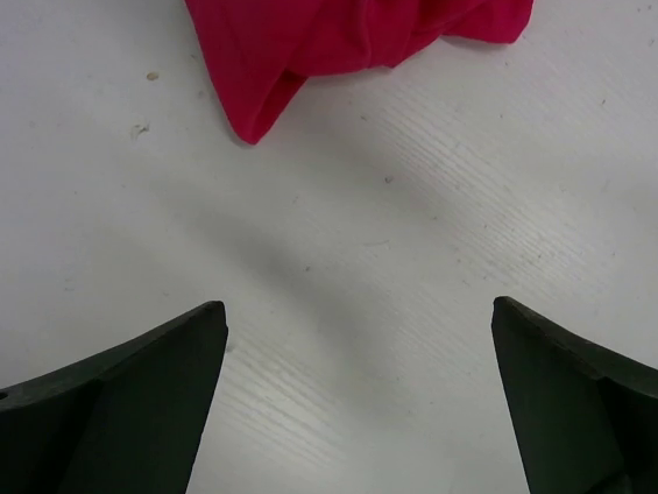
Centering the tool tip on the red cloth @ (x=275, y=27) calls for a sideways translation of 3.8 cm to the left.
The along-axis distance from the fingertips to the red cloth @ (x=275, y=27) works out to 12.1 cm.
